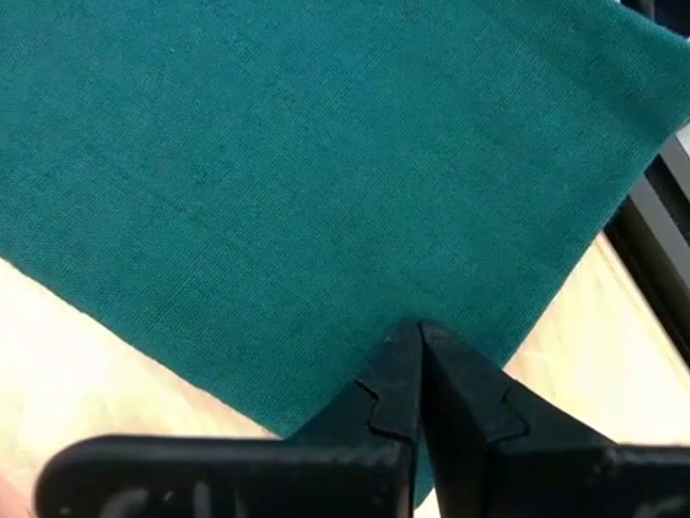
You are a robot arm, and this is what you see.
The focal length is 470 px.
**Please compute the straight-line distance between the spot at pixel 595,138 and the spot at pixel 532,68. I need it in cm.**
2.0

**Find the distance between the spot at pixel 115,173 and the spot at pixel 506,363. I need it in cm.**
9.1

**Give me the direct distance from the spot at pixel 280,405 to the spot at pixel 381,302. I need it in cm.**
3.0

